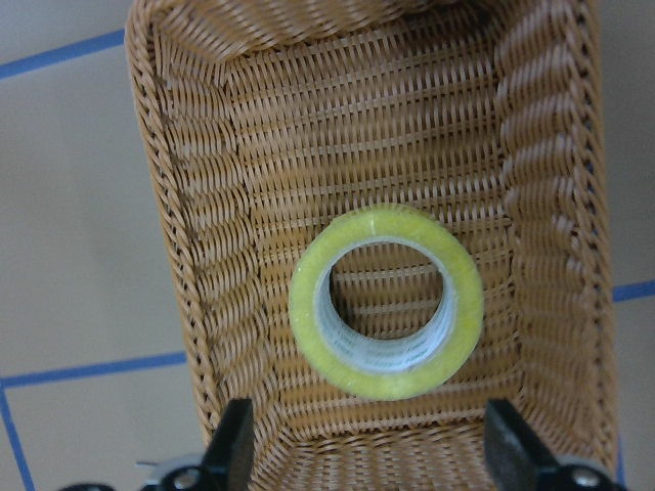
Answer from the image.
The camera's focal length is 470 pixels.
Question: Let me know whether the tape @ 405,367 exceeds 16cm in width.
Answer: No.

Question: What's the camera depth reading for the tape @ 405,367 in cm? Digits only.
Answer: 28.7

